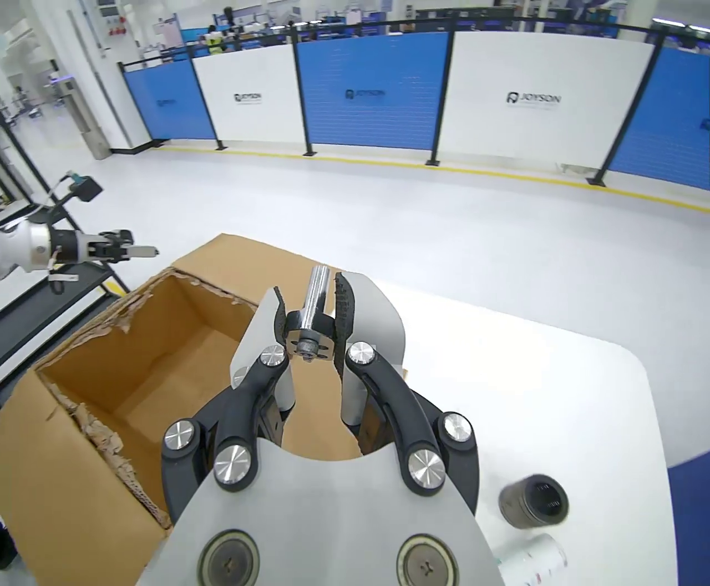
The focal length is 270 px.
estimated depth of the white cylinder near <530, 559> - 25.2 cm
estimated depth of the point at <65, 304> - 114.4 cm
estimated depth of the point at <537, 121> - 217.8 cm
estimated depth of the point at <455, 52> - 208.2 cm
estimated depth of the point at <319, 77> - 262.1 cm
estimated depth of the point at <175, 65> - 309.7 cm
